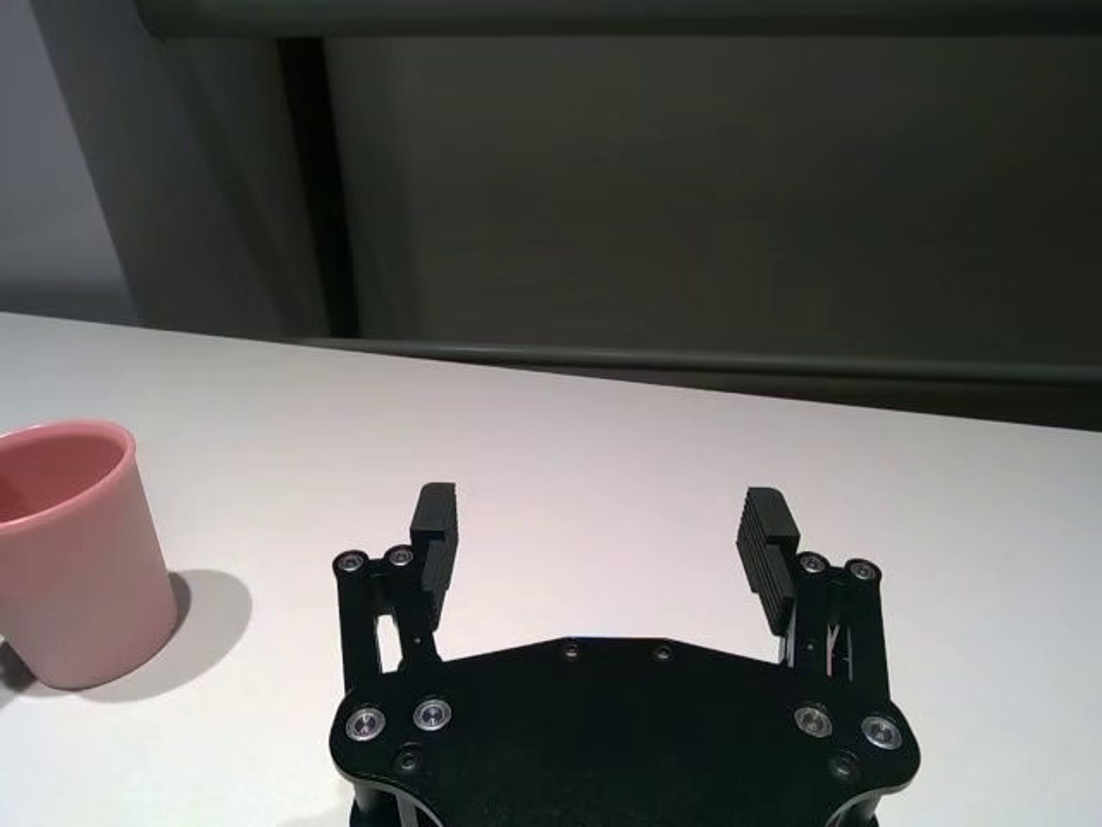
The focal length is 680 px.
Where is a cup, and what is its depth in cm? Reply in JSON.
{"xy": [69, 552], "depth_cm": 22.7}
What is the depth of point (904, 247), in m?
0.855
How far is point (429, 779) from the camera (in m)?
0.095
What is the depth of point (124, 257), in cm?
59.9
